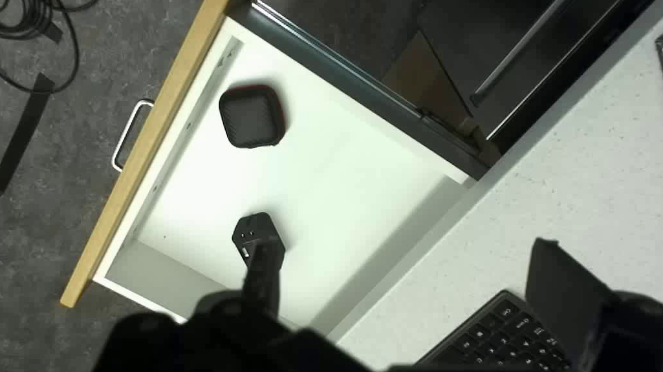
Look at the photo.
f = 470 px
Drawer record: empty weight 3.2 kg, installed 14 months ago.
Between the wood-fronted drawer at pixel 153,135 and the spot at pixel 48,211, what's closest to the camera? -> The wood-fronted drawer at pixel 153,135
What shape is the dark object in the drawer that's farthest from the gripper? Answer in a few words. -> A square with rounded corners
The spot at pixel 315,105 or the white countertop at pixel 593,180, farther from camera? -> The spot at pixel 315,105
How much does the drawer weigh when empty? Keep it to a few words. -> 3.2 kg
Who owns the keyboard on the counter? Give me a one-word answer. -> Unknown
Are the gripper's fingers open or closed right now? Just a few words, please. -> Open, fingers wide apart
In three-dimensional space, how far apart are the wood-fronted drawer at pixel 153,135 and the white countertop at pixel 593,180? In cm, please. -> ~42.6 centimetres
